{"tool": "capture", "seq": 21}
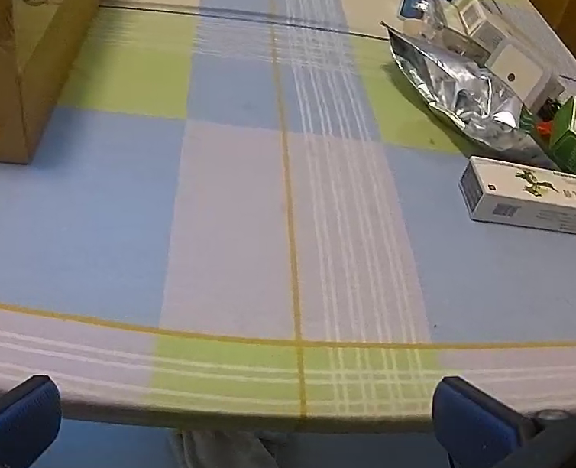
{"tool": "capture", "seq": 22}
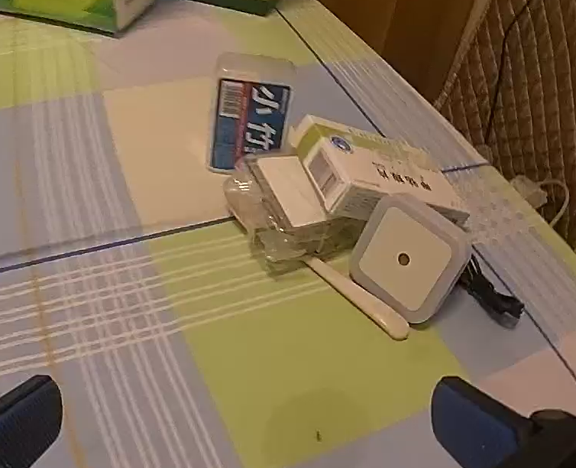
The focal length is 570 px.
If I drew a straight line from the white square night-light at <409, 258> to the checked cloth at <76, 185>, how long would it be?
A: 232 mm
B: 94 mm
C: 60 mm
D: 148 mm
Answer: A
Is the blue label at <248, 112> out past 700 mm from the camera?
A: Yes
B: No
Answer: B
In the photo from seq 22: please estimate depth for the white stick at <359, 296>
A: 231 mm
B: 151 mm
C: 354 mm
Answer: C
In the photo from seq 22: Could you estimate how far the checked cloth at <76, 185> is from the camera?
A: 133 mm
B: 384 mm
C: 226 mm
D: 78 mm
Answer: B
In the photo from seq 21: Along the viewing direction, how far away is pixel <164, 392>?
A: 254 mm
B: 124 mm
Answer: A
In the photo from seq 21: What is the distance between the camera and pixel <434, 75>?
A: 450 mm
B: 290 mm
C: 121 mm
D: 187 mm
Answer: A
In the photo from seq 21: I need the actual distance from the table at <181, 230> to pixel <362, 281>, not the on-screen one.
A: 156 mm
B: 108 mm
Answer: B
